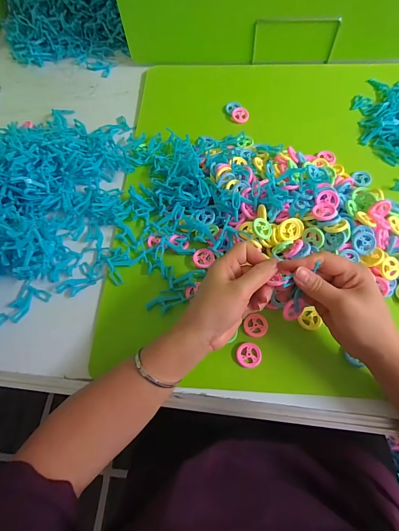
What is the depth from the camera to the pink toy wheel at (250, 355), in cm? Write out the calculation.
Opposite edges: (235, 355), (262, 355)
Actual span parallel to the image plane ≈ 3.2 cm
Apparent span = 262 − 235 = 27 px
Focal length ≈ 310 px
Depth = focal length × actual span / apparent span = 310 × 3.2 / 27 = 36.7 cm
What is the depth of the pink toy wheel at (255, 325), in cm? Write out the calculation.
Opposite edges: (242, 326), (268, 326)
Actual span parallel to the image plane ≈ 3.3 cm
Apparent span = 268 − 242 = 26 px
Depth = focal length × actual span / apparent span = 310 × 3.3 / 26 = 39.3 cm
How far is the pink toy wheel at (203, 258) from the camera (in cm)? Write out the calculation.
Opposite edges: (192, 258), (215, 258)
Actual span parallel to the image plane ≈ 3.2 cm
Apparent span = 215 − 192 = 23 px
Depth = focal length × actual span / apparent span = 310 × 3.2 / 23 = 43.1 cm
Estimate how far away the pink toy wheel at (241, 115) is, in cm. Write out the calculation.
Opposite edges: (230, 115), (249, 115)
Actual span parallel to the image plane ≈ 3.3 cm
Apparent span = 249 − 230 = 19 px
Depth = focal length × actual span / apparent span = 310 × 3.3 / 19 = 53.8 cm
